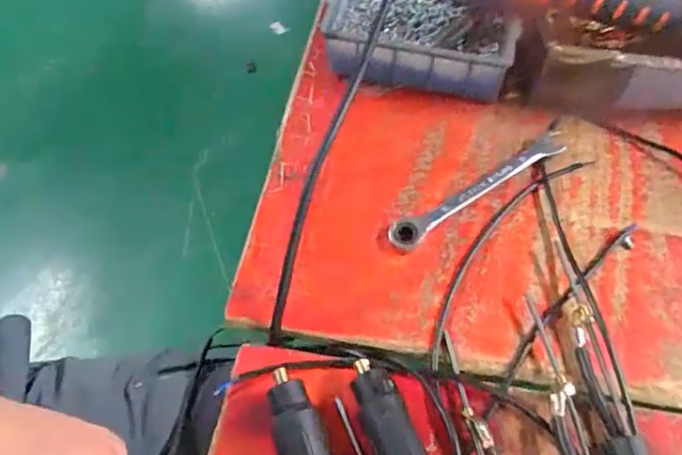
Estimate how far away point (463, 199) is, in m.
0.41
